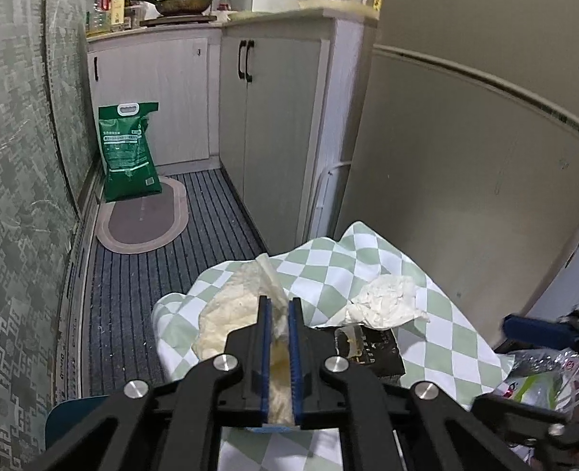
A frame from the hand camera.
The estimated depth of pixel (457, 53) from the camera is 0.272m.
The camera is separated from pixel (524, 295) by 0.262m.
Looking through the camera, pixel (490, 149) is about 0.275m away.
The photo places pixel (167, 258) at a depth of 0.924m.
From the look of it, pixel (208, 184) is 1.323m from the camera.
From the lens, pixel (328, 316) is about 0.270m away.
The depth at pixel (483, 106) is 0.265m.
The straight-line distance between pixel (483, 106) and pixel (208, 184) is 1.221m.
